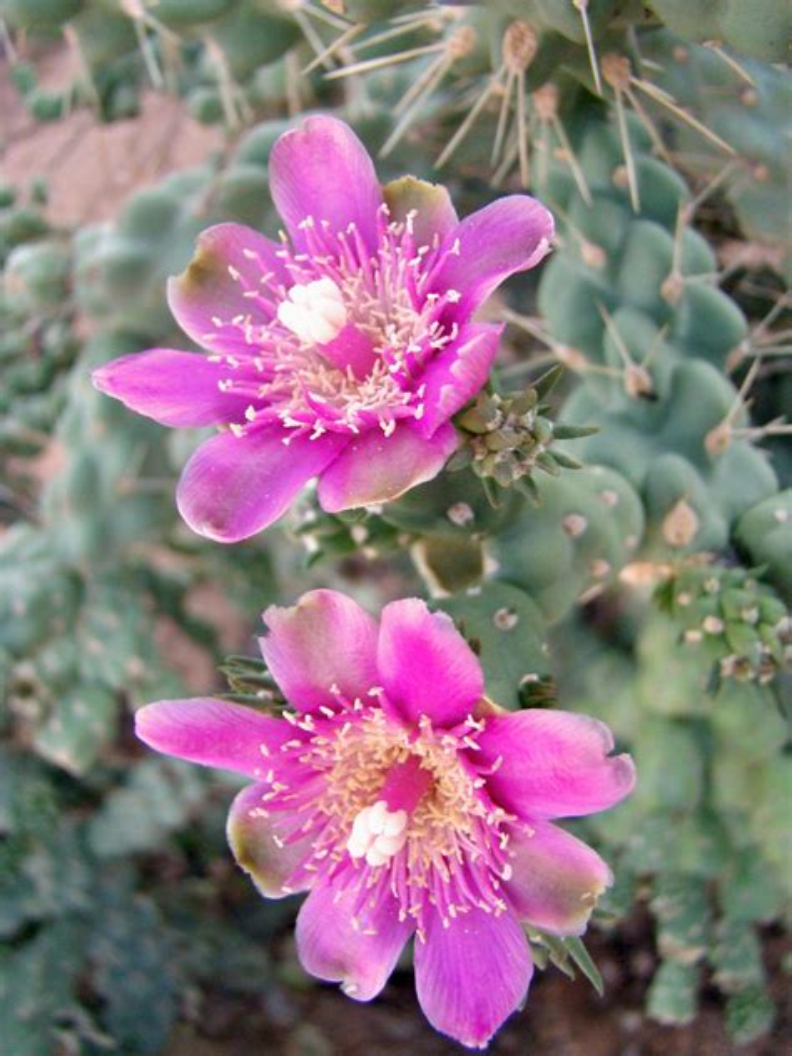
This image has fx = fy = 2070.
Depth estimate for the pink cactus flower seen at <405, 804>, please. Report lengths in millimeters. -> Depth: 272 mm.
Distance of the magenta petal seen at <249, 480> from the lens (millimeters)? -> 276 mm from the camera.
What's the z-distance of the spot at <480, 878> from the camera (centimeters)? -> Maybe 26.9 cm.
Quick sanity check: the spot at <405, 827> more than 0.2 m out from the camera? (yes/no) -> yes
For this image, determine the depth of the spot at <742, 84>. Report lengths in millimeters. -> Close to 360 mm.
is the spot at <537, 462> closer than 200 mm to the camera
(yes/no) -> no
